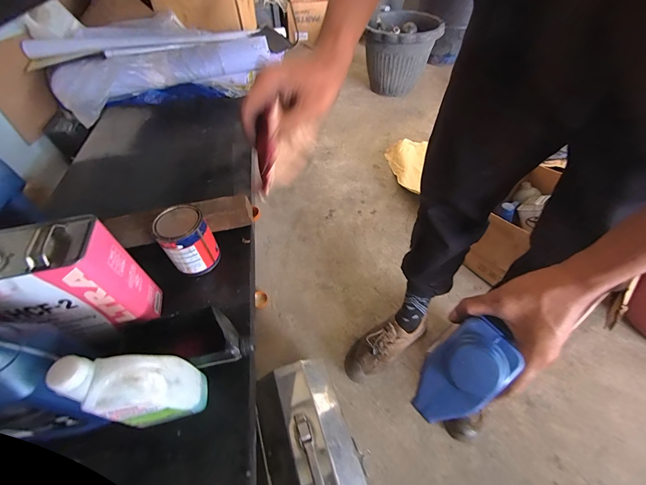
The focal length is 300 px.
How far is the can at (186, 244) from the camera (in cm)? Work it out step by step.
Edge pixels: (169, 207), (204, 273)
Real size ~ 17.2 cm
Size in the image = sqrt((204 - 169)**2 + (273 - 207)**2) = 75 px
Distance from the camera = focal length * real size / size in the image = 300 * 17.2 / 75 = 68.8 cm
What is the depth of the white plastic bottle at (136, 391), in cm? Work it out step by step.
Edge pixels: (47, 386), (208, 387)
Real size ~ 24.7 cm
Size in the image = sqrt((208 - 47)**2 + (387 - 386)**2) = 161 px
Distance from the camera = focal length * real size / size in the image = 300 * 24.7 / 161 = 46.0 cm
